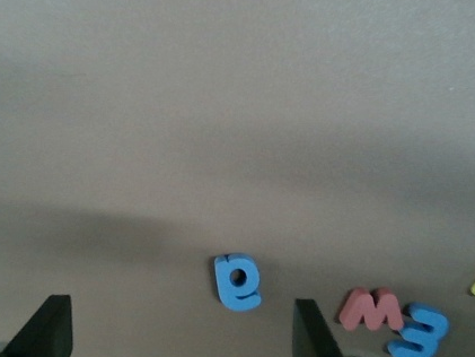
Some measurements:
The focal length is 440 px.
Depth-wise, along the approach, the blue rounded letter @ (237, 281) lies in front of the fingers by 9 centimetres.
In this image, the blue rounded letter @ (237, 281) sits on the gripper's right.
